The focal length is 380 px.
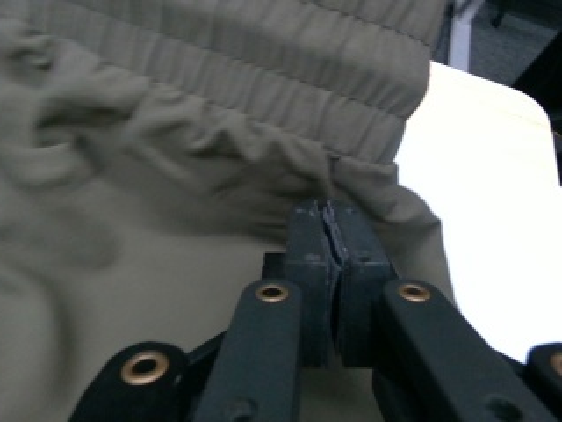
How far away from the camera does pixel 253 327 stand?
0.063 m

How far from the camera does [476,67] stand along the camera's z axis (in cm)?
132.1

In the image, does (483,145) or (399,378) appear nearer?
(399,378)

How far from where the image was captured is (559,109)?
3.364 ft

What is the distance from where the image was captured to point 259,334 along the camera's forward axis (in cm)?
6.2

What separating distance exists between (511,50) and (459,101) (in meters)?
1.488

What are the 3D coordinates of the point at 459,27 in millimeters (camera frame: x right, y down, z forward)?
(655, -675, 1379)

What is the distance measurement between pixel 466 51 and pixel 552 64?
38.1 cm

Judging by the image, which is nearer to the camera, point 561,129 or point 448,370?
point 448,370

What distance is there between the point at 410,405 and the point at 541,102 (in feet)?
4.148

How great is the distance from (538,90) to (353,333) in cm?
124.0

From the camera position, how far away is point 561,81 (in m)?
0.991

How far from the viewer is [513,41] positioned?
1436 millimetres

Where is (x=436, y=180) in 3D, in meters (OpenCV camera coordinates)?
(0.082, -0.016, 0.199)

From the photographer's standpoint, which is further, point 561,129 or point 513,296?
point 561,129

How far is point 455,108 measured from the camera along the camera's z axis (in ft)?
0.771

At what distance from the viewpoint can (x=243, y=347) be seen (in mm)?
59
